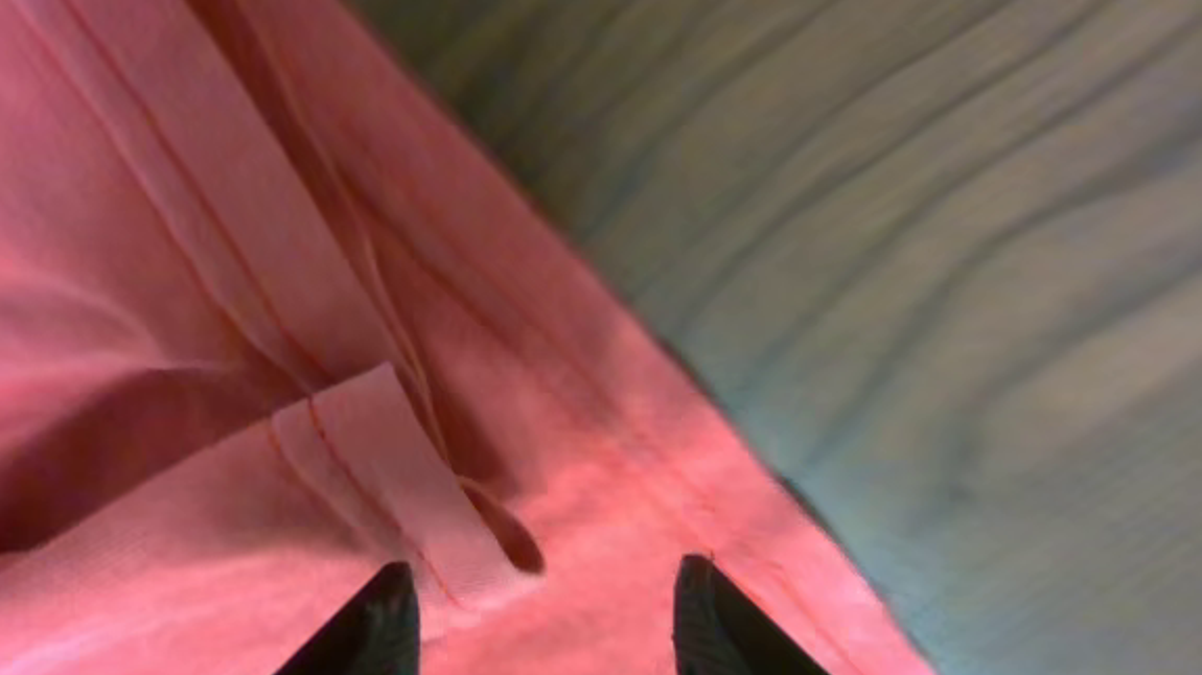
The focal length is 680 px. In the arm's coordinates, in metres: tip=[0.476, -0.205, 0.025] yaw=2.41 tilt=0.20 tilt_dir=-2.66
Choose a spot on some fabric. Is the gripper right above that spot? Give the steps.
Fabric: pixel (266, 370)
Spot straight below the gripper: (529, 518)
Error right in the picture ≈ -0.044 m
Error up in the picture ≈ 0.028 m
Picture right, in the arm's axes = (cos(yaw), sin(yaw)) = (cos(2.41), sin(2.41)) = (-0.744, 0.668)
Picture up, in the arm's axes = (-sin(yaw), cos(yaw)) = (-0.668, -0.744)
Move = error right * picture right + error up * picture up = -0.044 * (-0.744, 0.668) + 0.028 * (-0.668, -0.744) = (0.014, -0.050) m
Target = tip + move = (0.476, -0.205) + (0.014, -0.050) = (0.490, -0.255) m
Distance to move = sqrt(0.014^2 + (-0.050)^2) = 0.052 m
Lined up (within 0.02 m)? 0.052 >= 0.02, so no
